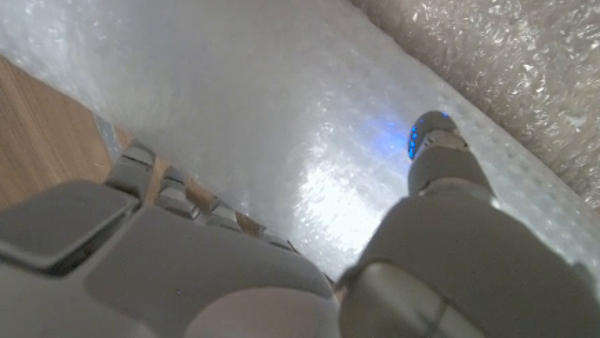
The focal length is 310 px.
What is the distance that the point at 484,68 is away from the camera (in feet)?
0.65

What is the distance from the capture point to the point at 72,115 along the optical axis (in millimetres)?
261

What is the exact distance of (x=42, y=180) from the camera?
0.32m

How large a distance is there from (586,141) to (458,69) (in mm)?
93

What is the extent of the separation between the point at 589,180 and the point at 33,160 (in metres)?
0.50

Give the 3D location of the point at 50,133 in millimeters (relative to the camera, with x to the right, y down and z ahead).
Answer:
(-257, -34, 279)

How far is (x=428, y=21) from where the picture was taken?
185 mm

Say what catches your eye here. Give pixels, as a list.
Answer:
- wrap (261, 106)

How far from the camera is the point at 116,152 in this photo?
280 millimetres

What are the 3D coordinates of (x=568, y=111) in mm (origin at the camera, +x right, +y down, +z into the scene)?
(157, -33, 210)

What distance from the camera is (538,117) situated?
8.37 inches

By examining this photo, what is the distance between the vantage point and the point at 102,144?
277 mm

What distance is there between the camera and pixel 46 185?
0.33 meters
